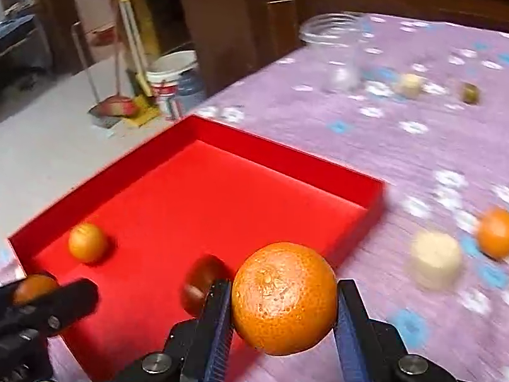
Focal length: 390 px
To grasp the orange near (283, 287), the gripper must open about 0.03 meters.
